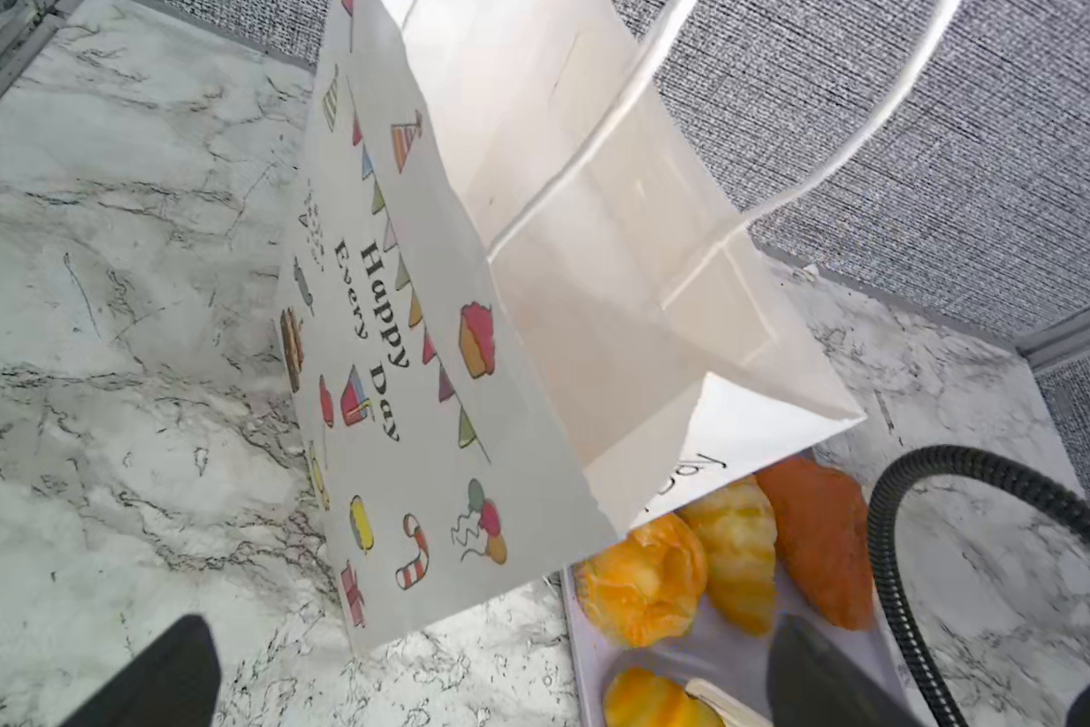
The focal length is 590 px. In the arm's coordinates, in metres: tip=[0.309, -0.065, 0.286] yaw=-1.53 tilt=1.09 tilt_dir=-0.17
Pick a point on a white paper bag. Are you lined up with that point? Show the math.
White paper bag: at (523, 409)
Going straight down, the gripper lands at: (287, 707)
Gap right in the picture ~ 0.022 m
Gap up in the picture ~ 0.053 m
Picture right, in the arm's axes = (cos(yaw), sin(yaw)) = (cos(-1.53), sin(-1.53)) = (0.041, -0.999)
Picture up, in the arm's axes = (-sin(yaw), cos(yaw)) = (0.999, 0.041)
Move = gap right * picture right + gap up * picture up = 0.022 * (0.041, -0.999) + 0.053 * (0.999, 0.041) = (0.054, -0.020) m
Goal = tip + move = (0.309, -0.065) + (0.054, -0.020) = (0.363, -0.085) m
Length of the move = sqrt(0.054**2 + (-0.020)**2) = 0.058 m
Lined up (within 0.02 m)? 0.058 >= 0.02, so no
